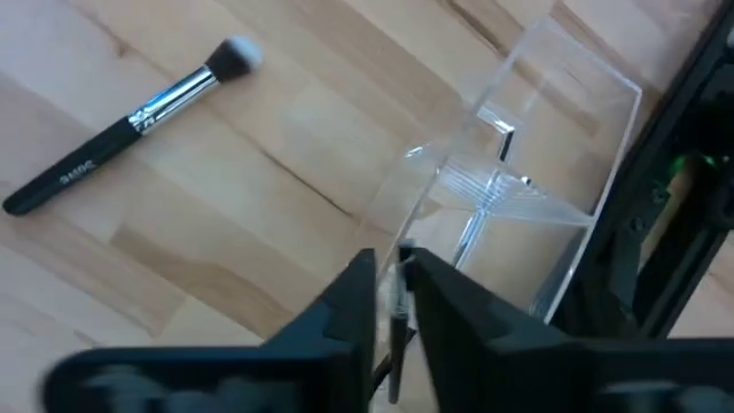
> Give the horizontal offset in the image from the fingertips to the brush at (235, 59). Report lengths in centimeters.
left by 7.6
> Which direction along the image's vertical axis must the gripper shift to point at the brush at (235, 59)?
up
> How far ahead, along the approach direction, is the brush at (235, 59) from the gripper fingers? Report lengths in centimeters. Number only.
10.4
